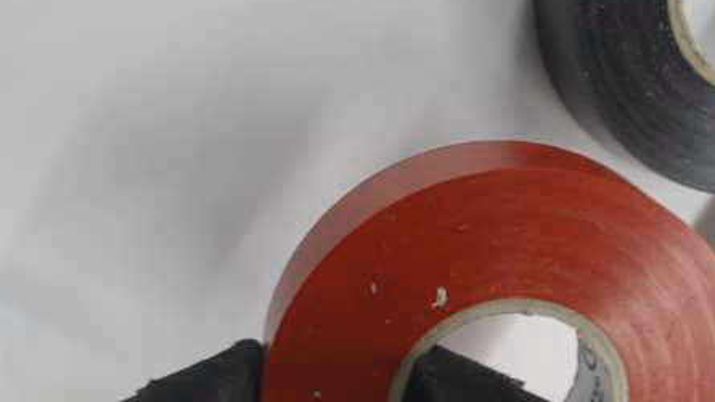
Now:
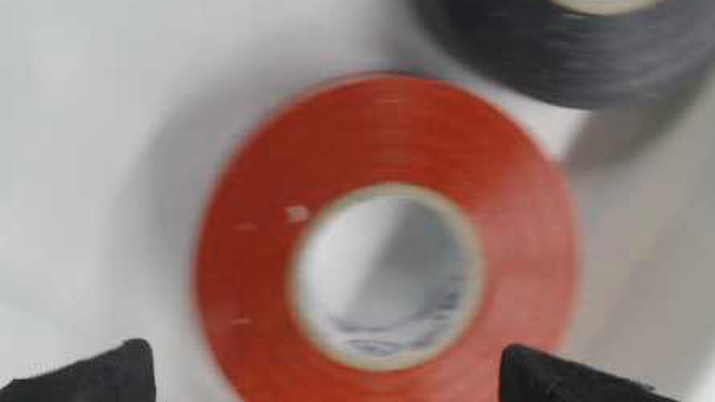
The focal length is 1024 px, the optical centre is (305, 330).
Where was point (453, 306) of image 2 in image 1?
hidden
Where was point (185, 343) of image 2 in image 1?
out of view
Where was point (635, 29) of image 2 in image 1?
out of view
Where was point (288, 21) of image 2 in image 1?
[415, 81]
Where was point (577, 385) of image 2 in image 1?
on the gripper
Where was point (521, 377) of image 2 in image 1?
on the gripper
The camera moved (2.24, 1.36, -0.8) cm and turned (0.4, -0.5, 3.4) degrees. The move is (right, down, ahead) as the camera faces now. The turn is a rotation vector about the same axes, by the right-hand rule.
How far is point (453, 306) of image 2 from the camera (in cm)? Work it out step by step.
Match in image 1: hidden, so can't triangulate
Depth by eye ~ 20.5 cm
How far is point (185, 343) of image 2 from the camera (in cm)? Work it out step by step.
Match in image 1: out of view, so can't triangulate
Depth by eye ~ 21.1 cm
